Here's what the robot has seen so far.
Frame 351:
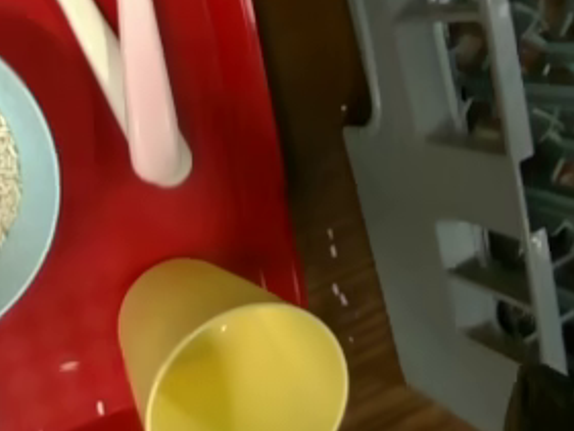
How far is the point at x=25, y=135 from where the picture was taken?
Estimated at 23.8 cm.
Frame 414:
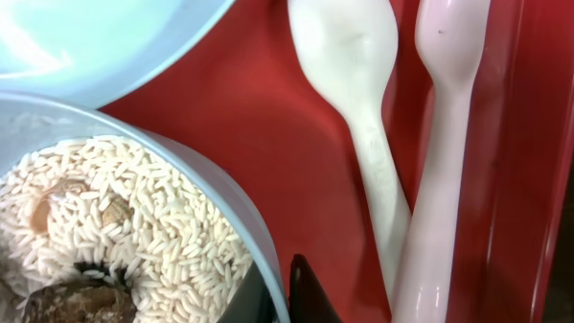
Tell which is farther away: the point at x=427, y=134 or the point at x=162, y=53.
The point at x=427, y=134 is deeper.
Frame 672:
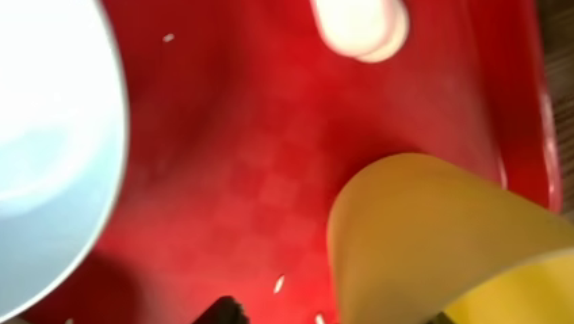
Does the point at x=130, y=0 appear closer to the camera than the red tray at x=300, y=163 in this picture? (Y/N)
Y
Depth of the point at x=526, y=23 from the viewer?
Estimated at 13.1 cm.
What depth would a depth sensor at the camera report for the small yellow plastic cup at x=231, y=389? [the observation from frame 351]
27.2 cm from the camera.
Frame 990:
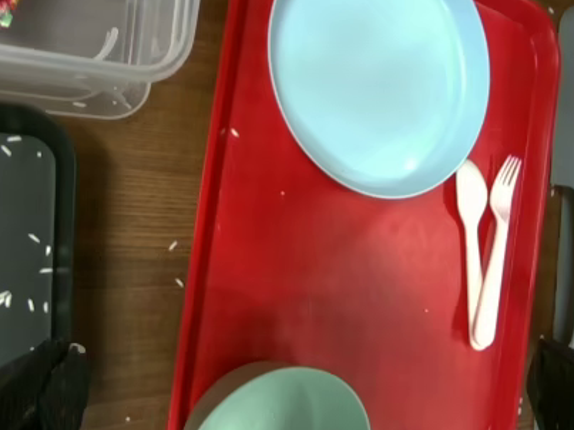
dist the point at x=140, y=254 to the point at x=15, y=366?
About 19.5 cm, straight-line.
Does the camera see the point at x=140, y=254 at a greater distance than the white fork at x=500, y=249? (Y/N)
N
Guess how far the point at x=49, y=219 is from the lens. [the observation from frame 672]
It's roughly 13.7 cm from the lens.
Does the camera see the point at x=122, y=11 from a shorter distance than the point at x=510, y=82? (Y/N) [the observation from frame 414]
Y
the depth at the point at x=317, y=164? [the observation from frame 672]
Looks like 15.4 cm.
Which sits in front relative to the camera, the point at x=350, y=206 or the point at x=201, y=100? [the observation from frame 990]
That's the point at x=201, y=100.
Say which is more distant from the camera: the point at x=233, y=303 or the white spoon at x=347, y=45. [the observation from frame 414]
The white spoon at x=347, y=45 sits farther back.
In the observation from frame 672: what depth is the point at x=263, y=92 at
Looks like 14.3 cm.
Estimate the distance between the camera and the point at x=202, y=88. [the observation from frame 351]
Approximately 28.5 cm.
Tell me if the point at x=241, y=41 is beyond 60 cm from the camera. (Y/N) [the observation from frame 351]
N
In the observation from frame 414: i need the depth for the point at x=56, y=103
Roughly 8.8 cm from the viewpoint.
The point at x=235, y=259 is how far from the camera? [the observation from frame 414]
Close to 10.4 cm.
